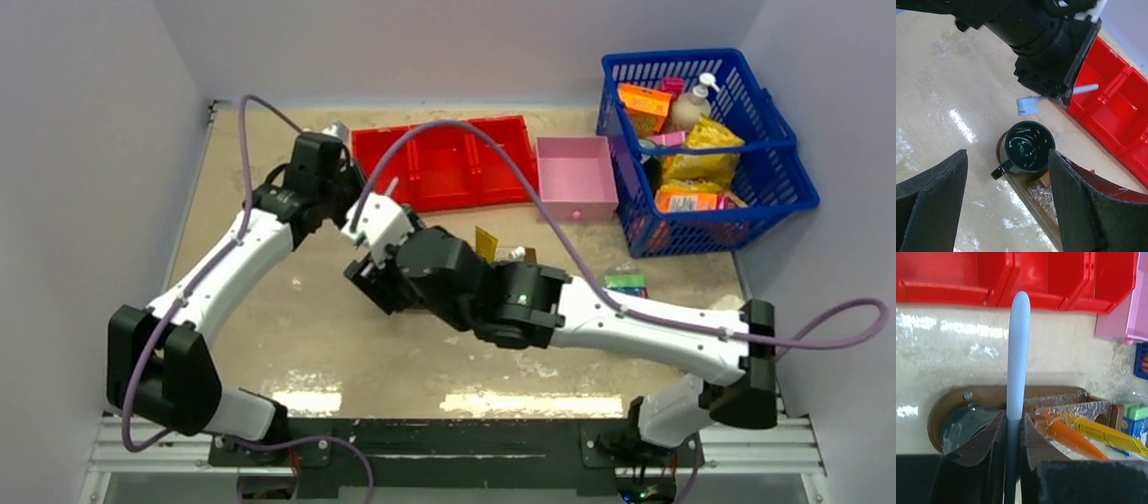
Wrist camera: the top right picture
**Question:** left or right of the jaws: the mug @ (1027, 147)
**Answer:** right

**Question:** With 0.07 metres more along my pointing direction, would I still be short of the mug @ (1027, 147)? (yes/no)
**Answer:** Yes.

